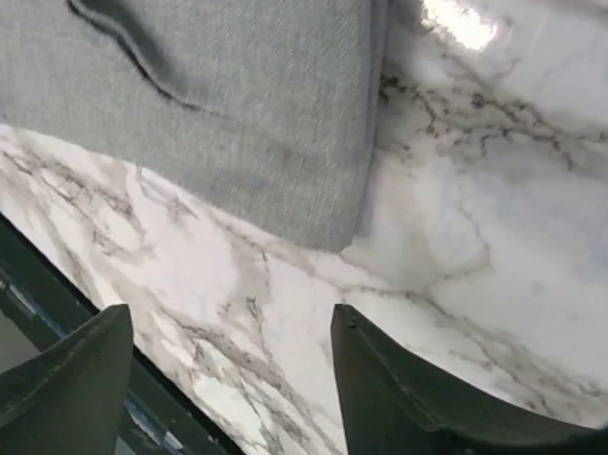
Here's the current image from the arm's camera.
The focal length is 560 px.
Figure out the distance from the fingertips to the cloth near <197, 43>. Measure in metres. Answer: Approx. 0.117 m
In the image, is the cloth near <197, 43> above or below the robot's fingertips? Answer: Above
